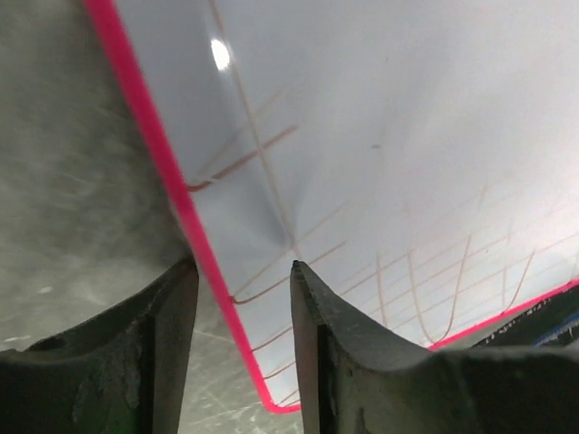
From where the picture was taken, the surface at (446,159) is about 16.7 centimeters away.
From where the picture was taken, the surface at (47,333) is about 14.4 centimeters away.
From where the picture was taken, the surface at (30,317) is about 13.6 centimeters away.
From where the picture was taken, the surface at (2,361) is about 3.8 centimeters away.
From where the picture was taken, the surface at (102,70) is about 9.7 centimeters away.
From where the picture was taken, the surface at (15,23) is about 8.5 centimeters away.
